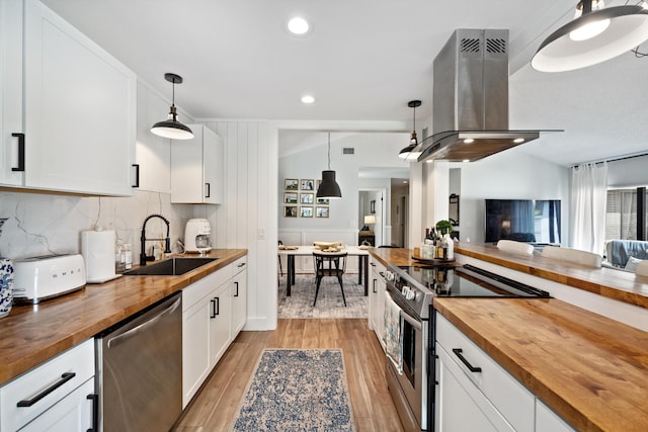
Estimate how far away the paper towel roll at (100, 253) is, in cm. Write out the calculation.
Opposite edges: (97, 229), (98, 283)
True span ≈ 31.7 cm
Span in the image = sqrt((98 - 97)^2 + (283 - 229)^2) = 54 px
Focal length ≈ 270 px
Distance from the camera = focal length * true span / span in the image = 270 * 31.7 / 54 = 158.5 cm
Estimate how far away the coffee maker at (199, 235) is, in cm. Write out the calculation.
Opposite edges: (197, 218), (197, 253)
True span ≈ 36.7 cm
Span in the image = 253 - 218 = 35 px
Distance from the camera = focal length * true span / span in the image = 270 * 36.7 / 35 = 283.1 cm
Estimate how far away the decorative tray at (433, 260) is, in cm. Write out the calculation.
Opposite edges: (411, 259), (456, 262)
True span ≈ 39.3 cm
Span in the image = sqrt((456 - 411)^2 + (262 - 259)^2) = 45 px
Distance from the camera = focal length * true span / span in the image = 270 * 39.3 / 45 = 235.8 cm
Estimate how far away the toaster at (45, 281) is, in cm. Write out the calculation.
Opposite edges: (13, 283), (85, 274)
True span ≈ 33.7 cm
Span in the image = sqrt((85 - 13)^2 + (283 - 274)^2) = 73 px
Distance from the camera = focal length * true span / span in the image = 270 * 33.7 / 73 = 124.6 cm
